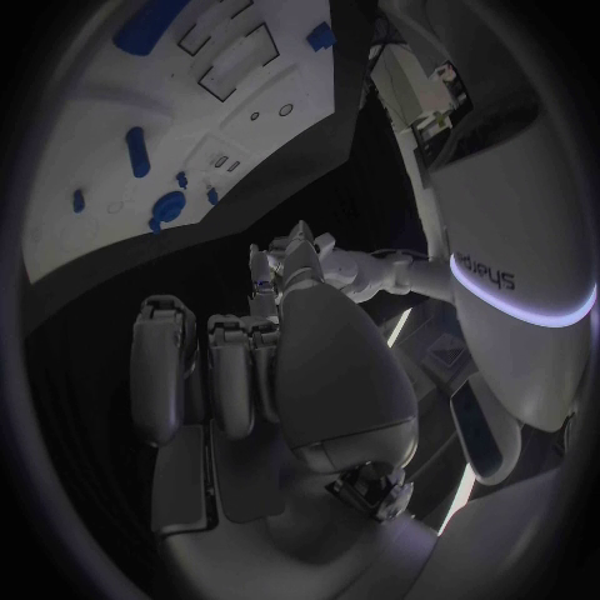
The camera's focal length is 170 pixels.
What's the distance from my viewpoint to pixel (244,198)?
About 45.2cm.

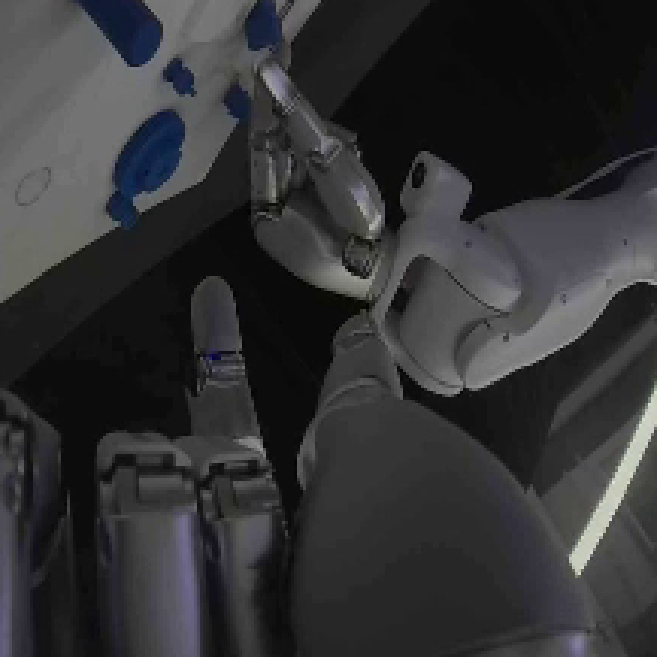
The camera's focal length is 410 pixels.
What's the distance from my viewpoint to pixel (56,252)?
About 25.2cm.

